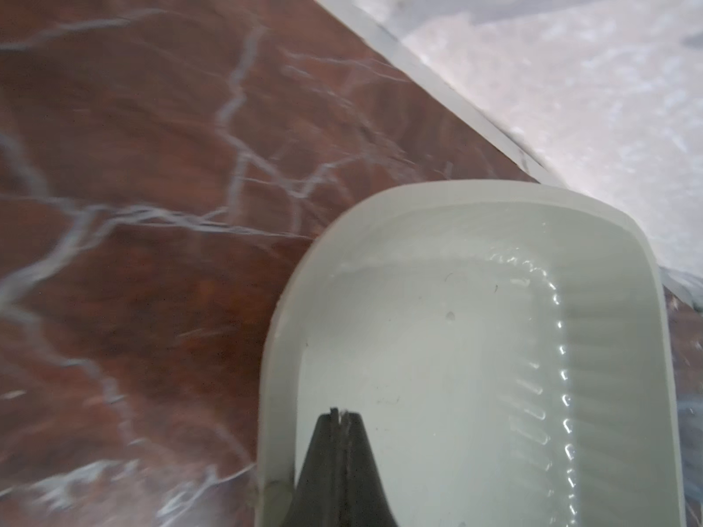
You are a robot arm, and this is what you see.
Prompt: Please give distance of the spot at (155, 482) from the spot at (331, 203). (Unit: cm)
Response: 13.2cm

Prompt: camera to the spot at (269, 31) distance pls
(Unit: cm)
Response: 14.3cm

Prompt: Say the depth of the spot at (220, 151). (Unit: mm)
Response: 128mm

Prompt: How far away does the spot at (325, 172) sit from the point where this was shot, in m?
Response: 0.153m

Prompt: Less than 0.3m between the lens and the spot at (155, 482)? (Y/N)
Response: Y

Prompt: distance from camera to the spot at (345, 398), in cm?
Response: 14.3cm

